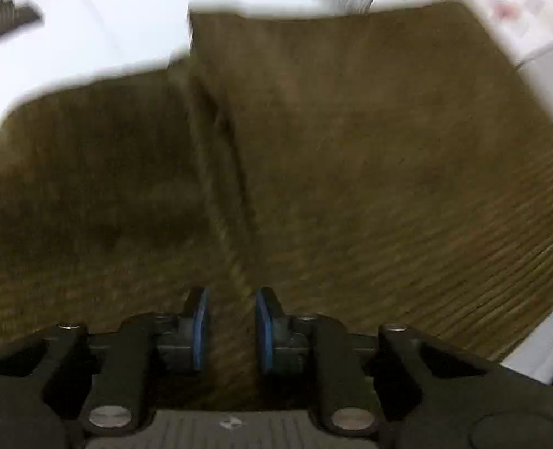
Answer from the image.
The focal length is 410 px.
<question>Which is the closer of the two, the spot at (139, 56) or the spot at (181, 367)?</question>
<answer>The spot at (181, 367) is closer to the camera.</answer>
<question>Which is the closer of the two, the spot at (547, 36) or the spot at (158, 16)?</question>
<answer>The spot at (158, 16) is closer to the camera.</answer>
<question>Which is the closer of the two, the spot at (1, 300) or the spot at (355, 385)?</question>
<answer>The spot at (355, 385) is closer to the camera.</answer>
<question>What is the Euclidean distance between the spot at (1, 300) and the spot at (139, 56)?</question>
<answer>~16.9 centimeters</answer>
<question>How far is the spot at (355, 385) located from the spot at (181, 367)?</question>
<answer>That's roughly 4.6 centimeters.</answer>
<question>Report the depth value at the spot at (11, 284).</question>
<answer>13.9 centimeters from the camera.</answer>
